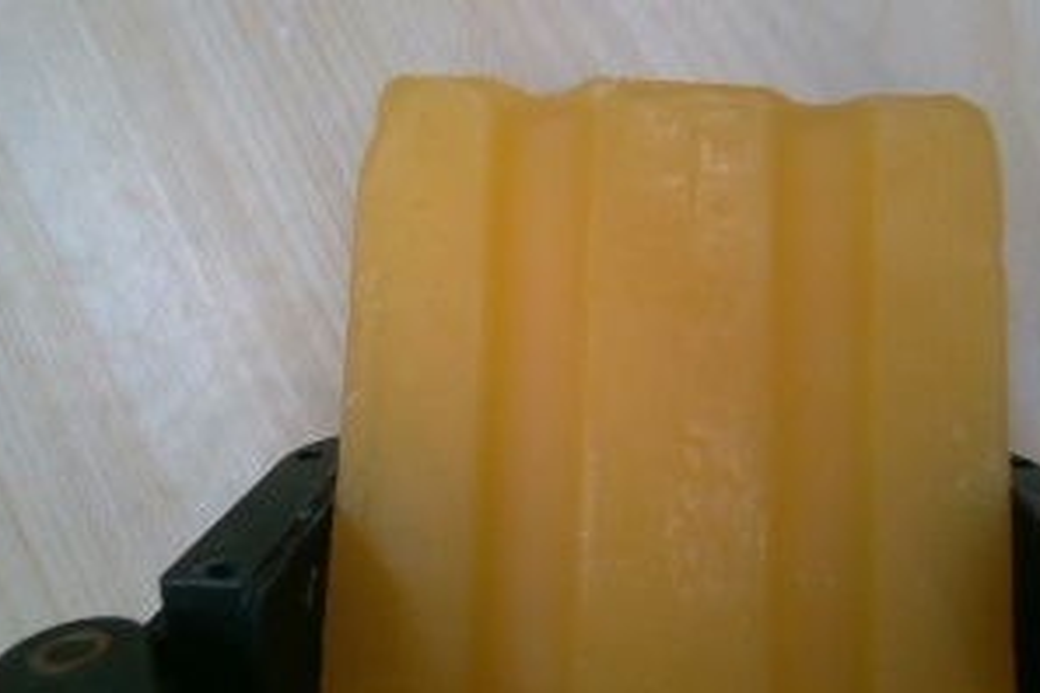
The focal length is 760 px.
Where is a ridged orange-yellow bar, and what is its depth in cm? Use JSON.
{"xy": [674, 351], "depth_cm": 7.5}
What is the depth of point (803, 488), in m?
0.075
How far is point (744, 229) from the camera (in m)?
0.077
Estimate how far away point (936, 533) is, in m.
0.075
